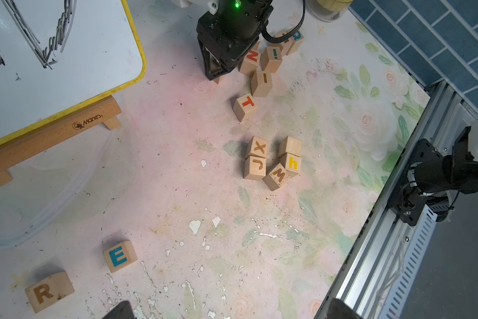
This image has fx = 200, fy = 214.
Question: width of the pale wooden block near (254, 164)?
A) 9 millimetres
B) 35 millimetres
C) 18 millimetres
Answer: B) 35 millimetres

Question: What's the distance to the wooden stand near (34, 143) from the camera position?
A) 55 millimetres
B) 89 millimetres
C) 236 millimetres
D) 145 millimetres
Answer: C) 236 millimetres

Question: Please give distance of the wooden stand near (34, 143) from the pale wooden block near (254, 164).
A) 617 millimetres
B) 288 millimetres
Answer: B) 288 millimetres

